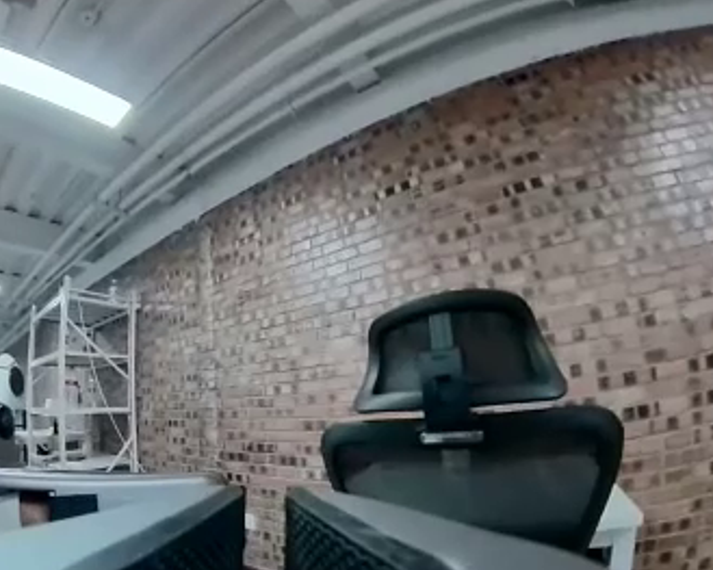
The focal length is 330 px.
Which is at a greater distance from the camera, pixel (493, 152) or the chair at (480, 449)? That's pixel (493, 152).
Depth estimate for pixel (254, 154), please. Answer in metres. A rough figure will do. Looks like 2.0 meters.
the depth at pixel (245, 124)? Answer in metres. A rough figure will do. Pixel (245, 124) sits about 1.8 meters away.
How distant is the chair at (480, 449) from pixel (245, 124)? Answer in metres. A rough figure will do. Best guess: 2.0 meters.
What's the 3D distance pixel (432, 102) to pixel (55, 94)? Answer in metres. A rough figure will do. They're about 1.8 meters apart.
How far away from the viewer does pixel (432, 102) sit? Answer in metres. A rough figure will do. It's 1.6 meters away.
